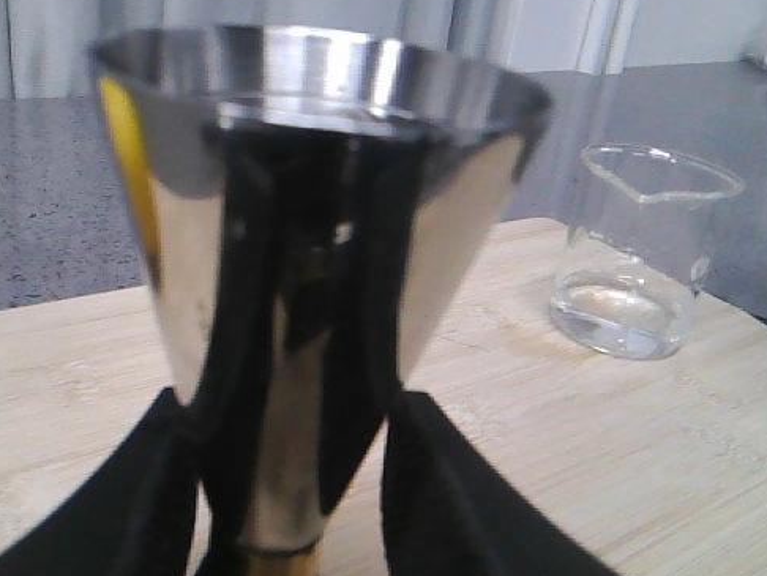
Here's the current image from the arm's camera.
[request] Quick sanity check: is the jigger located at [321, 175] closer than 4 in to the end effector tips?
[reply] yes
